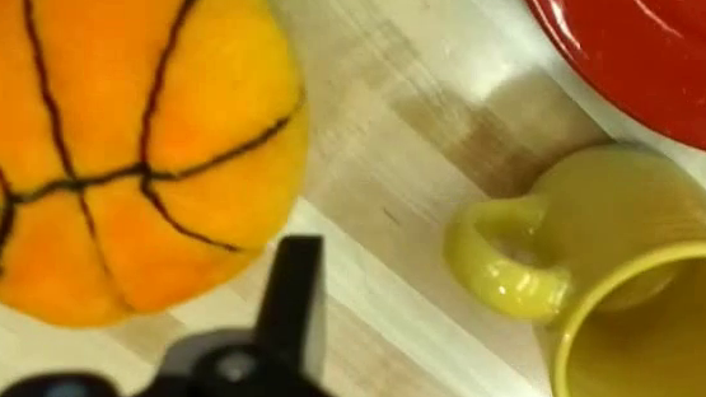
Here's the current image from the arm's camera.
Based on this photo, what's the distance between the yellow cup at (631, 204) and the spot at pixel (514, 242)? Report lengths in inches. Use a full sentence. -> The segment joining the yellow cup at (631, 204) and the spot at pixel (514, 242) has a length of 2 inches.
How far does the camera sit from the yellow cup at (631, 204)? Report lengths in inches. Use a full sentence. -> The yellow cup at (631, 204) appears at a camera distance of 13 inches.
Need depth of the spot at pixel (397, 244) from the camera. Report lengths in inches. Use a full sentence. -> The camera is separated from the spot at pixel (397, 244) by 16 inches.
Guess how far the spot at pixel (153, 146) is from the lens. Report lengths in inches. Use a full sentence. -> Relative to the camera, the spot at pixel (153, 146) sits at a depth of 10 inches.
